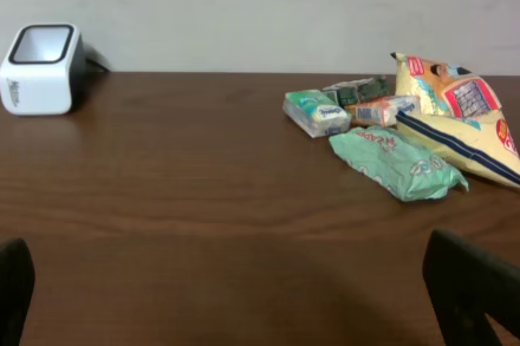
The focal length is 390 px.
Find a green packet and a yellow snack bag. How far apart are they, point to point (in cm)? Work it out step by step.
Green packet: pixel (392, 161), depth ≈ 35.8 cm
Yellow snack bag: pixel (470, 141), depth ≈ 35.3 cm
Difference in the image plane ≈ 7.3 cm
Depth difference = 35.8 - 35.3 = 0.5 cm
Straight-line distance = √(difference in the image plane² + depth difference²) = √(7.3² + 0.5²) = 7.3 cm
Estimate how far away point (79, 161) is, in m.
0.416
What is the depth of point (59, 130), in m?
0.473
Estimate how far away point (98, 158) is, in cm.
42.1
